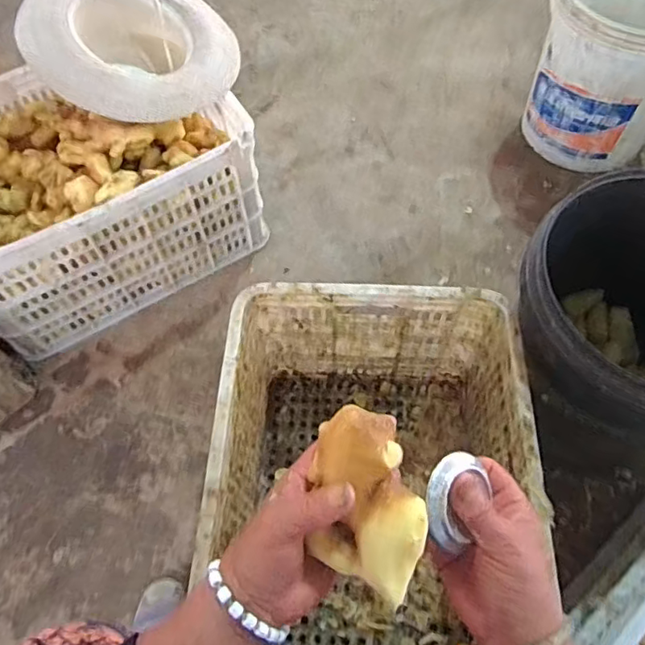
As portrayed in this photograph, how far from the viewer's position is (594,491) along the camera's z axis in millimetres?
842

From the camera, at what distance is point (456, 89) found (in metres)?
1.248

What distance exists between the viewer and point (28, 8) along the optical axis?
811mm

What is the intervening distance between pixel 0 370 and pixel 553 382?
796mm

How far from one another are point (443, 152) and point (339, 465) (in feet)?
3.189

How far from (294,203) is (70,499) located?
0.667 m

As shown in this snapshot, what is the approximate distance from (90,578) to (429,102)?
3.710ft

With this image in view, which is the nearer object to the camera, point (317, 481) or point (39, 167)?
point (317, 481)

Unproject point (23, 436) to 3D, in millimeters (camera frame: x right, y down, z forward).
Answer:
(-491, 187, 907)

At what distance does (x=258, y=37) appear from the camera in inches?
53.36

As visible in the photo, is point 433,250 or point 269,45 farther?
point 269,45

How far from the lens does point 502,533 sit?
35.6cm

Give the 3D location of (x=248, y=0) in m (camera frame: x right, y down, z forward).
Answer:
(-0.196, -0.854, 1.420)

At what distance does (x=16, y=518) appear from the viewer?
0.847 metres

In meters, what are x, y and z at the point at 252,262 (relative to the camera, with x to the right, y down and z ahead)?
(-0.136, -0.118, 1.056)

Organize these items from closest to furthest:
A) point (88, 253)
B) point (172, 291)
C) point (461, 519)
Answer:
point (461, 519) < point (88, 253) < point (172, 291)

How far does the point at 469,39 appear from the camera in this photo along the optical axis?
1322 mm

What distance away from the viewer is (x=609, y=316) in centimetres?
86.1

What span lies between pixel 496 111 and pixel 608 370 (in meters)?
0.844

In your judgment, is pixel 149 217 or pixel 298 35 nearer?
pixel 149 217

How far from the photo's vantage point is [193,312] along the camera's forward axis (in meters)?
1.013

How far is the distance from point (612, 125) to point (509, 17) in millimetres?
534

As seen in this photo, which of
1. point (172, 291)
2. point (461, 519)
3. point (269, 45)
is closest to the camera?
point (461, 519)
